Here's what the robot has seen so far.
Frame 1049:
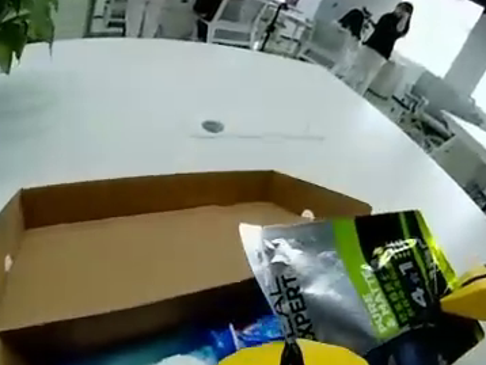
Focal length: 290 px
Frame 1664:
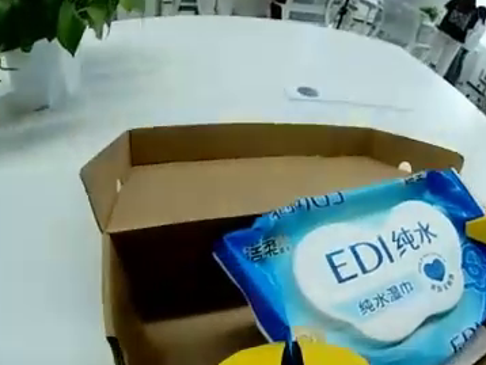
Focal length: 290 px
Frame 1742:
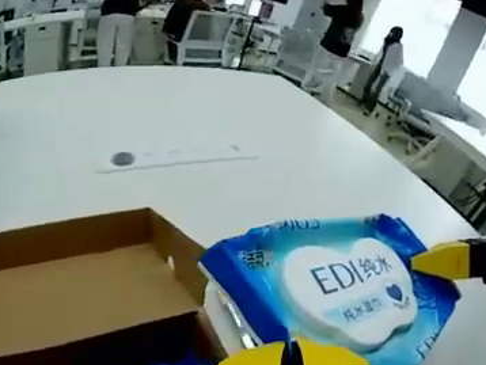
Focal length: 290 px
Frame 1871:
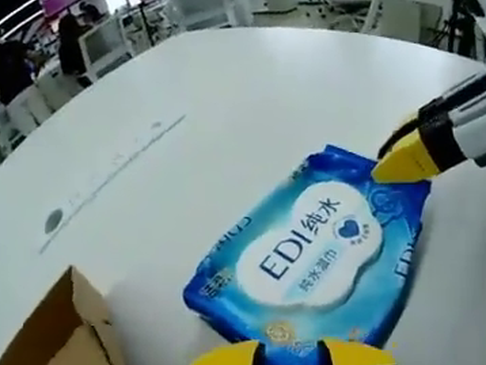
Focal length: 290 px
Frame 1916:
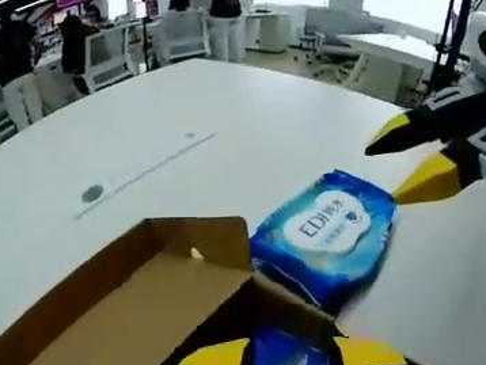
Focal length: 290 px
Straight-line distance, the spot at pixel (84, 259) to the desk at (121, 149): 261 millimeters.
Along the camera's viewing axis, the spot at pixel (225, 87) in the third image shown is 854 millimeters out.
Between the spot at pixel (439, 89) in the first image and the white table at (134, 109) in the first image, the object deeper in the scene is the spot at pixel (439, 89) in the first image.
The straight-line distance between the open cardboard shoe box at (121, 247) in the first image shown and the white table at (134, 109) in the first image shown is 334 millimeters.
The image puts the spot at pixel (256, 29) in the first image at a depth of 2622 millimeters.
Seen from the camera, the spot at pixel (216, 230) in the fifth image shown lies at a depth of 211 millimeters.
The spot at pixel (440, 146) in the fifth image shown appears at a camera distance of 501 millimeters.
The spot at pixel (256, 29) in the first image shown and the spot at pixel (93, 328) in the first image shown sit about 2979 millimeters from each other.
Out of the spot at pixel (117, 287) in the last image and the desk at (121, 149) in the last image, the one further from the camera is the desk at (121, 149) in the last image.
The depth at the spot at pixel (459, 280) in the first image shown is 154 millimeters.
